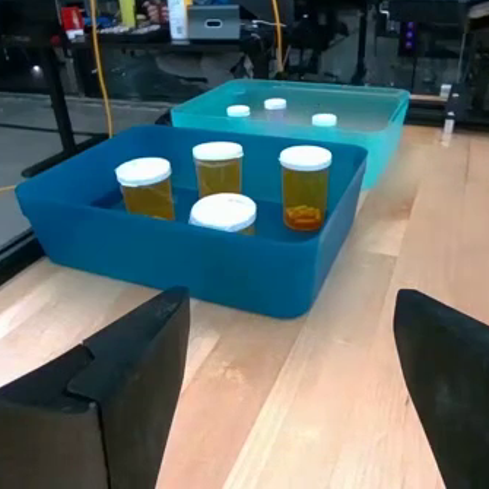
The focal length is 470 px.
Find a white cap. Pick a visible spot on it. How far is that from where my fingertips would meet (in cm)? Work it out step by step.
Where the fingertips would meet: at (295, 314), depth ≈ 11.0 cm
White cap: at (142, 172), depth ≈ 39.0 cm
Forward = object depth − fingertip depth = 39.0 − 11.0 = 28.0 cm
Right of the fingertips ≈ -10.1 cm
Down from the fingertips ≈ -6.8 cm
Straight-line distance = √(forward² + right² + down²) = √(28.0² + (-10.1)² + (-6.8)²) = 30.5 cm
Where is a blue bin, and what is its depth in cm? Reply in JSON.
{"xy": [259, 272], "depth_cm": 30.9}
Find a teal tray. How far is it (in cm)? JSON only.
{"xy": [370, 108], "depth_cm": 63.3}
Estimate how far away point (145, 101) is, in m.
3.37
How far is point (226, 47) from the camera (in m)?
1.82
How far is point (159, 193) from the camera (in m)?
0.40
